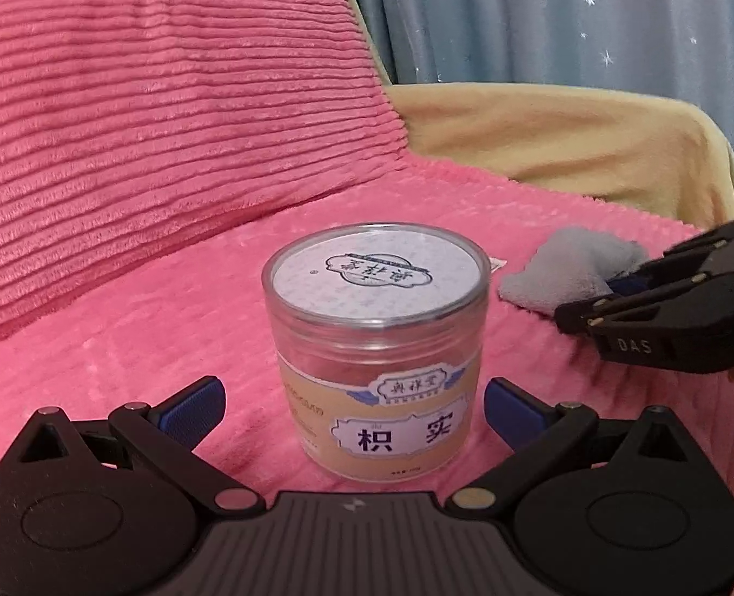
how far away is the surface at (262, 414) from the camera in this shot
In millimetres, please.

196

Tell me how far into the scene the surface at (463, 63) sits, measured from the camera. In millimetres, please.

706

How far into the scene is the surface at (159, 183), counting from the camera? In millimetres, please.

358

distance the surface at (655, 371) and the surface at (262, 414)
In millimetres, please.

223

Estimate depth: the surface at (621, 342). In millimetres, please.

148

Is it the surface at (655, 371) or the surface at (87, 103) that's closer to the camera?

surface at (655, 371)

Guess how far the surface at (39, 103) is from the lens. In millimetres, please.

247

